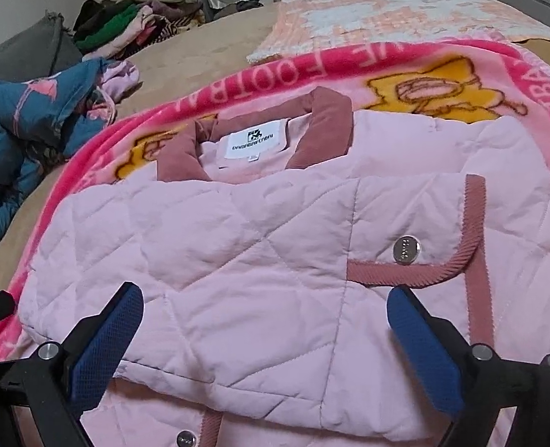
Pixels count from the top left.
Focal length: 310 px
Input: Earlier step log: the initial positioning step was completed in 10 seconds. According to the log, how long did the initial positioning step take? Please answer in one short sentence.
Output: The initial positioning step took 10 seconds.
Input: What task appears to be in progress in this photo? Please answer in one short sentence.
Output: A pink quilted jacket appears to be being folded.
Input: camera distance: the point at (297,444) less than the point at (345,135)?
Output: Yes.
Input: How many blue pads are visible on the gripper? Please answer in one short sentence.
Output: There are two blue pads visible on the gripper.
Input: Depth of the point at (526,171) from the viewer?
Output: 155 millimetres or so.
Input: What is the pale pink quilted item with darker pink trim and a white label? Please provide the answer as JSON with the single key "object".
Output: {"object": "jacket"}
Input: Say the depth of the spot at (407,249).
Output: Around 149 millimetres.
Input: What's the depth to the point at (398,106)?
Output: Looks like 340 millimetres.
